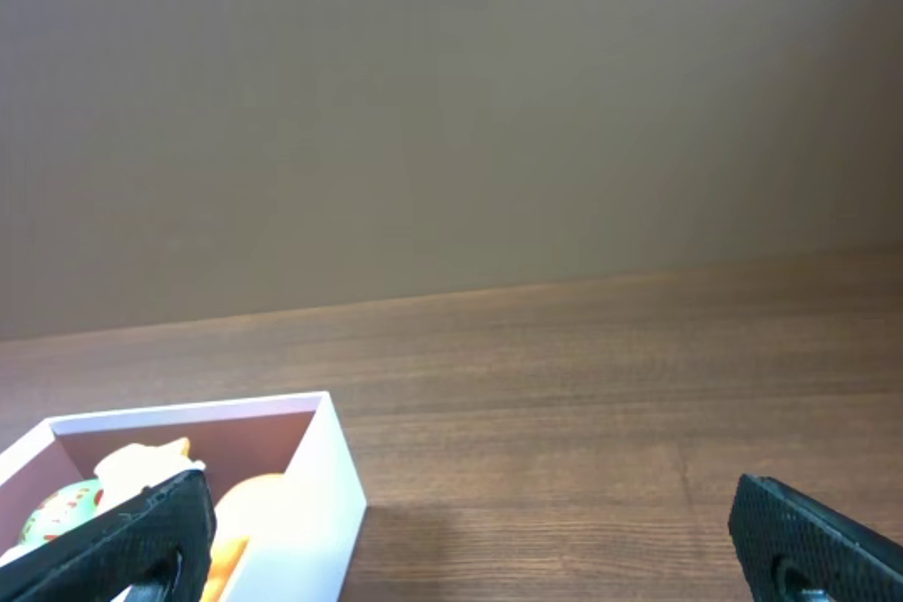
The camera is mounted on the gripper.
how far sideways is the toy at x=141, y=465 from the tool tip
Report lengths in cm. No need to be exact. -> 18 left
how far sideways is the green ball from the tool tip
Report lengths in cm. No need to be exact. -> 24 left
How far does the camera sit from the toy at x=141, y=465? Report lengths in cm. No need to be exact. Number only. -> 29
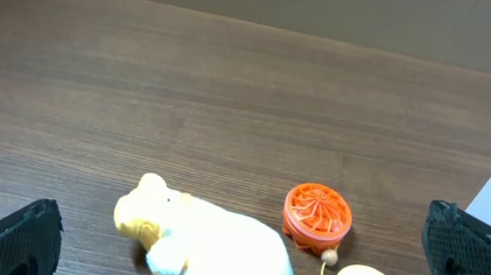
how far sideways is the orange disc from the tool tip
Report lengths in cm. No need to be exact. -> 6 right
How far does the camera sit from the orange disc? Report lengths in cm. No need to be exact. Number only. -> 28
